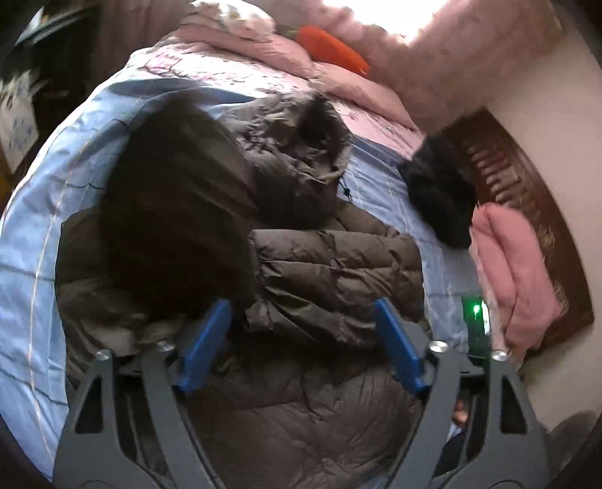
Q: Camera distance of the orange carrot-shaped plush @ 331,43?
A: 91.7cm
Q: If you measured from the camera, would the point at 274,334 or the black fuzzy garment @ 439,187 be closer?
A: The point at 274,334
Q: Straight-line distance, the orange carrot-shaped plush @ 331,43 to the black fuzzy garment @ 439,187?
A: 100.0cm
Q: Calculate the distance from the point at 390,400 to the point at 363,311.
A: 16.8cm
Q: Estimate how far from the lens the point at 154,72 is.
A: 49.4cm
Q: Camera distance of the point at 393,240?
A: 46.3cm
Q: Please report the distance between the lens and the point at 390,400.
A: 29.3cm
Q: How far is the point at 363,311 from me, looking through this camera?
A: 36.2cm
